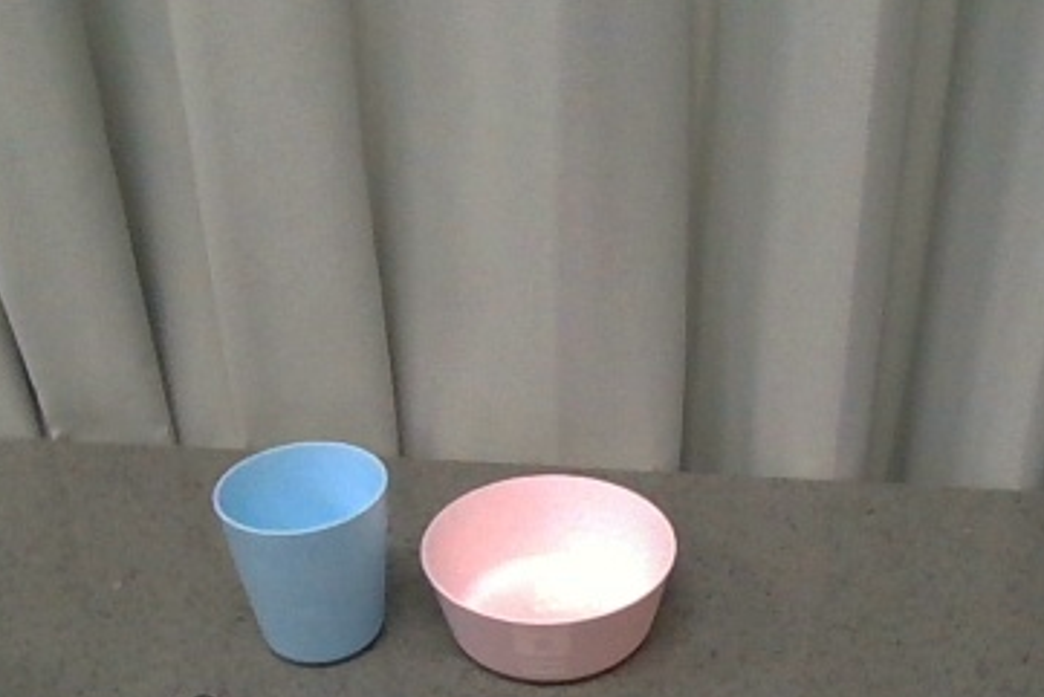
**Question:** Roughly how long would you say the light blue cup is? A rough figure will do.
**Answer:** 10 centimeters

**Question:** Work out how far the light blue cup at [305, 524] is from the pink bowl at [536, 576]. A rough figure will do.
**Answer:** 12 centimeters

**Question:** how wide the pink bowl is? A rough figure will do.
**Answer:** 11 centimeters

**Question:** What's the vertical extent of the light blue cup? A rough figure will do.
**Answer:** 8 centimeters

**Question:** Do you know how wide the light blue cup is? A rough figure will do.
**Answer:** 6 centimeters

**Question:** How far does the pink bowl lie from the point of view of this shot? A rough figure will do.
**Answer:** 59 centimeters

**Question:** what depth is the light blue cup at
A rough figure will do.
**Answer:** 55 centimeters

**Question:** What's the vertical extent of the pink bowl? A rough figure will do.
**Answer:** 5 centimeters

